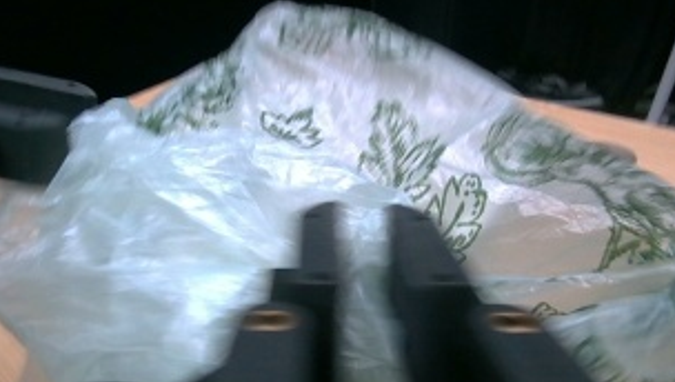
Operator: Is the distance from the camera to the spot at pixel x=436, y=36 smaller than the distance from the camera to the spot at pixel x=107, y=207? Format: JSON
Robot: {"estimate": false}
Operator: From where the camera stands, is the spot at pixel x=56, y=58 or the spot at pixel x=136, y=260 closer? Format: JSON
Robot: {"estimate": "spot at pixel x=136, y=260"}
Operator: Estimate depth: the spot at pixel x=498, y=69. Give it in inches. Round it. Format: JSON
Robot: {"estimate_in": 77}
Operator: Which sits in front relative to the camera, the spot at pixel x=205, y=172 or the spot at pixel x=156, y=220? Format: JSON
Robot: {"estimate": "spot at pixel x=156, y=220"}
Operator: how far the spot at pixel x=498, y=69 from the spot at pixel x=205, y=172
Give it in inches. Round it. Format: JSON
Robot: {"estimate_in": 78}
